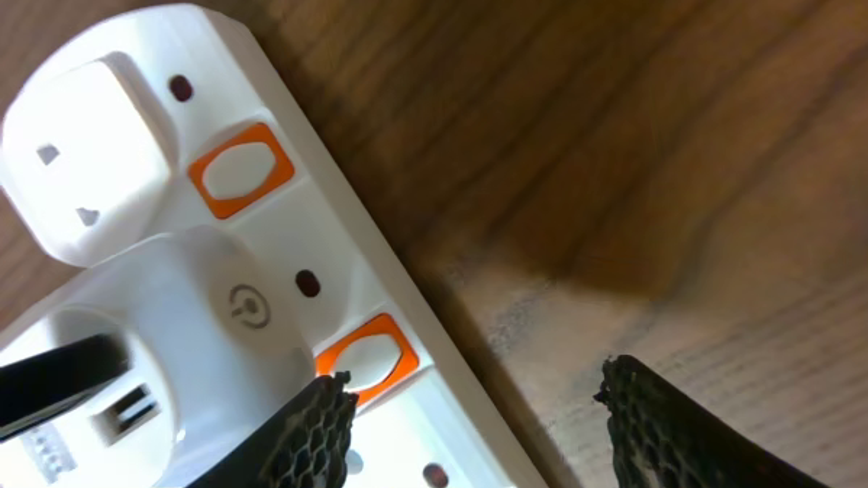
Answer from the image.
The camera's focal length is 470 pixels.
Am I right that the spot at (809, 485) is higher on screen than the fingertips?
no

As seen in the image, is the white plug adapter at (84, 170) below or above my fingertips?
above

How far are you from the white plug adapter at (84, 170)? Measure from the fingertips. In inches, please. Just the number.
4.1

